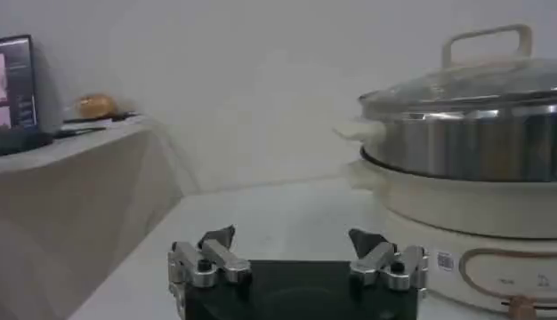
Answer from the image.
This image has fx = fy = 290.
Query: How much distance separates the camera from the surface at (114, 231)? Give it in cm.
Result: 85.8
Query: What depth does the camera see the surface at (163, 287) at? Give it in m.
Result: 0.438
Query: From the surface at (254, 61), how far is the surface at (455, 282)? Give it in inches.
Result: 23.1
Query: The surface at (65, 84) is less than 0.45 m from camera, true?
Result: no
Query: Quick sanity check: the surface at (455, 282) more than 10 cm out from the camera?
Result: yes
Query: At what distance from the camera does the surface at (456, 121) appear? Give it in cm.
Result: 25.2
